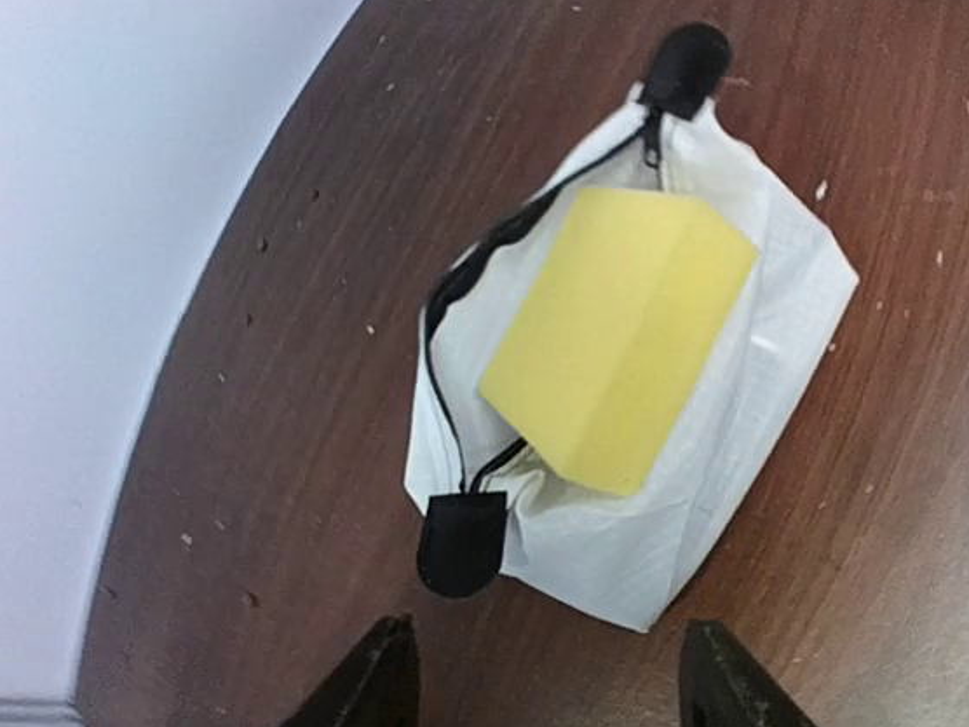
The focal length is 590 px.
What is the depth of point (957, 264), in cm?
20.9
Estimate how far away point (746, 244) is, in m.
0.17
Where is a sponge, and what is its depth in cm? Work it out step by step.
Position in the image: (595, 366)
Edges: (546, 460), (684, 198)
Span in pixels = √((684 - 546)² + (460 - 198)²) = 296 px
Physical span ≈ 8.7 cm
Depth = focal length × physical span / span in pixels = 590 × 8.7 / 296 = 17.3 cm
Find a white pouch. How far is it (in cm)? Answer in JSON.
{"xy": [610, 555], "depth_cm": 18.5}
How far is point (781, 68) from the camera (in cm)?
28.0
